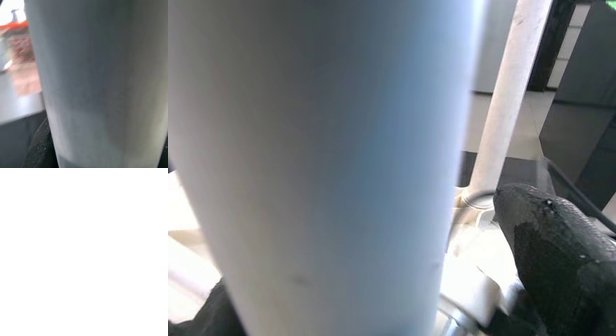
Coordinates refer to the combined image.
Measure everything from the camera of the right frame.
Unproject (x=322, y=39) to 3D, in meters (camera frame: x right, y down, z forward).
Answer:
(-0.013, -0.023, 0.051)

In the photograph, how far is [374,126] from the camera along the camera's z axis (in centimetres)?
5.3

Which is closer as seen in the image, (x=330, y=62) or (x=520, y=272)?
(x=330, y=62)

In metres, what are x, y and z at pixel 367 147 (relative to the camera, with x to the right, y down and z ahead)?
(-0.005, -0.004, 0.054)

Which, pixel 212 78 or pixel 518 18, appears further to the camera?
pixel 518 18

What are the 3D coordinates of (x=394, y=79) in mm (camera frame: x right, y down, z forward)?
(0, -16, 51)

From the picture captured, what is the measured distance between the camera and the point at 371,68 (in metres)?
0.051

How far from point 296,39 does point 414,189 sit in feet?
0.121

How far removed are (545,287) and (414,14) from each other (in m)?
0.066

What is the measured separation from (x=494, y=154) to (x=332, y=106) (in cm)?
37.3

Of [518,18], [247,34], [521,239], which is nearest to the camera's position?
[247,34]

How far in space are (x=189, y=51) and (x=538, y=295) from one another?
0.091 m

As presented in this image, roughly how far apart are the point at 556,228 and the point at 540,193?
16 millimetres

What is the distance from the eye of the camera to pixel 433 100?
5.6 centimetres

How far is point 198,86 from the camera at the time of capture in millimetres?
54

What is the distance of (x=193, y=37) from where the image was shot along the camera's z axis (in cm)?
5.1

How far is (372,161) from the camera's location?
0.055 m

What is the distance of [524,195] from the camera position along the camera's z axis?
0.081 m

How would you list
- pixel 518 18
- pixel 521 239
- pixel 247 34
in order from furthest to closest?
1. pixel 518 18
2. pixel 521 239
3. pixel 247 34

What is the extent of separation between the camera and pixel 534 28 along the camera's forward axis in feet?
0.991

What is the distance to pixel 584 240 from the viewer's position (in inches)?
2.39

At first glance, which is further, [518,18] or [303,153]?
[518,18]
